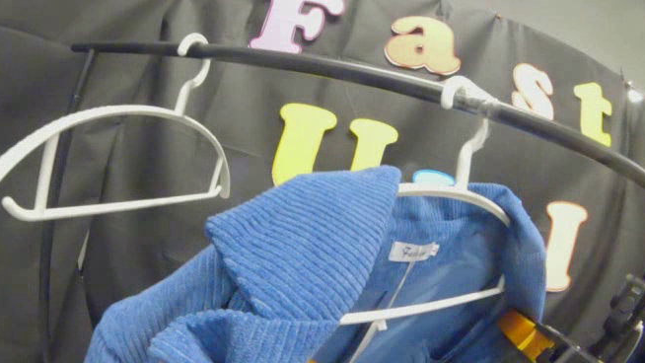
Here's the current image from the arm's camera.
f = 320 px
Is point [159, 67] or the rail at [351, 69] the nearer one?
The rail at [351, 69].

i need the depth for point [151, 2]
(in inches)
34.6 inches.

How far is point [52, 102] from where the picture was taken in inches?
24.6 inches.

How far does point [144, 284] lie from the point of view of this shot in inches?
32.4 inches.

